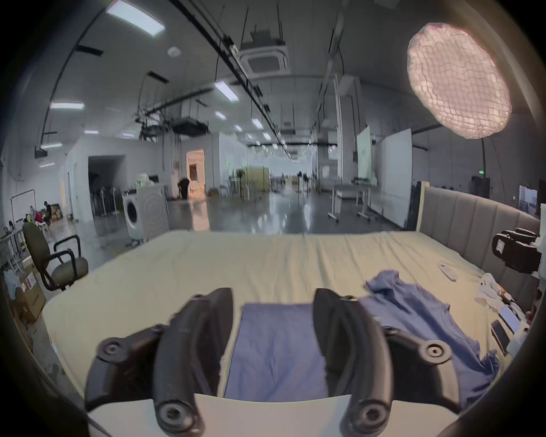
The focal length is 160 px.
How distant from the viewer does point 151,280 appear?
1.658ft

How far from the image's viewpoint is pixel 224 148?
6703 mm

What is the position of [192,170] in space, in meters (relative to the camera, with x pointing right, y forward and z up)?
(-3.877, 6.930, 2.341)

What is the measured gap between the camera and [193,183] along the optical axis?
687.7cm

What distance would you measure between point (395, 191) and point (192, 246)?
340.8 centimetres

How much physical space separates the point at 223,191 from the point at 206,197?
844mm

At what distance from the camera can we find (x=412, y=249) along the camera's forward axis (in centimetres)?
68.4

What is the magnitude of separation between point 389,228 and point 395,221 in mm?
311

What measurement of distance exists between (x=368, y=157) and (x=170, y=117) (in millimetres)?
7869

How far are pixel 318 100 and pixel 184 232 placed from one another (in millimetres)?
7642

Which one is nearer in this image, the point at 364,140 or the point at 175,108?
the point at 364,140

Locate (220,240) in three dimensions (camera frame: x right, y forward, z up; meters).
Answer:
(-0.324, 0.954, -0.131)

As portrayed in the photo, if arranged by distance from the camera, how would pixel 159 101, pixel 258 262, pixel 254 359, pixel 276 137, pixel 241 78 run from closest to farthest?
1. pixel 254 359
2. pixel 258 262
3. pixel 241 78
4. pixel 159 101
5. pixel 276 137

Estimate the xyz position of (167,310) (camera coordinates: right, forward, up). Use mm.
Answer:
(-322, 374, -279)

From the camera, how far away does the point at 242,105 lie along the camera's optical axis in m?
6.020

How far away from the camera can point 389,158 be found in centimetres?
270.7

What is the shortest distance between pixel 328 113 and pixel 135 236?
7.805 meters

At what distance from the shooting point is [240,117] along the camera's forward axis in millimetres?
6586

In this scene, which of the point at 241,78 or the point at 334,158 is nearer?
the point at 241,78

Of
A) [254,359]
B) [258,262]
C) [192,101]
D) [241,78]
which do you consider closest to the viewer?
[254,359]

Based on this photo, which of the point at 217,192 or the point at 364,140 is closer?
the point at 364,140

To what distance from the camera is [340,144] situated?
211.48 inches

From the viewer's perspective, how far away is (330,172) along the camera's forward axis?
6680 millimetres
